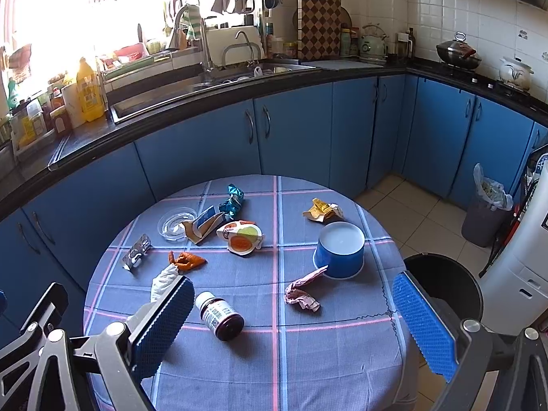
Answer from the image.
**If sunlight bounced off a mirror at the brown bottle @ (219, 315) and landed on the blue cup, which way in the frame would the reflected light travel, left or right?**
Right.

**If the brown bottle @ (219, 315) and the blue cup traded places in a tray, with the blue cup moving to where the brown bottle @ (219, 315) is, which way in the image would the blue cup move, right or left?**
Left.

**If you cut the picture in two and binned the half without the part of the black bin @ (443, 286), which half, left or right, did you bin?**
Left.

